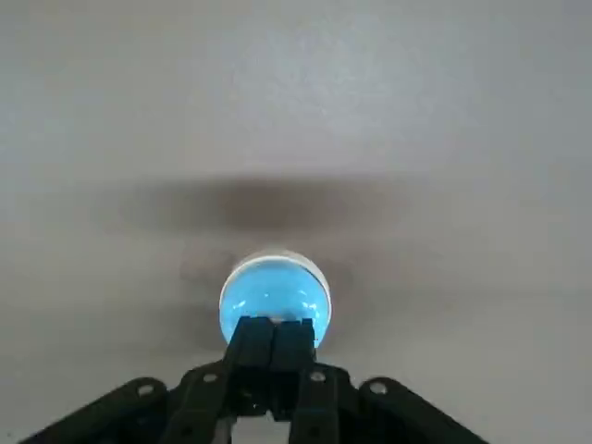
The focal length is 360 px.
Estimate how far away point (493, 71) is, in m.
0.182
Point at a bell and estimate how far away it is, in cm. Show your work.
Location: (275, 298)
Opposite edges: (220, 295), (330, 300)
Size in the image = √((330 − 220)² + (300 − 295)²) = 110 px
Actual size ≈ 5.9 cm
Distance from the camera = focal length × actual size / size in the image = 360 × 5.9 / 110 = 19.3 cm
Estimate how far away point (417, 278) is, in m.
0.207
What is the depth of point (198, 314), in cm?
21.3
